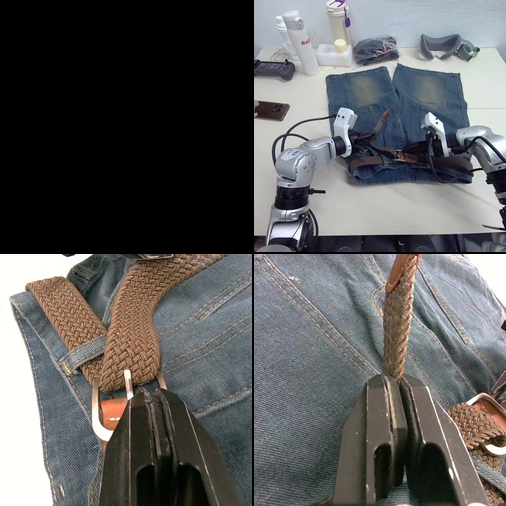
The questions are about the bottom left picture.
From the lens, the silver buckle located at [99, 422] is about 96mm away.
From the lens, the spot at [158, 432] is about 64mm away.
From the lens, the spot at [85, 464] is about 109mm away.
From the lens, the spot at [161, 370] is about 122mm away.
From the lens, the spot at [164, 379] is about 116mm away.
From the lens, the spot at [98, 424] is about 95mm away.
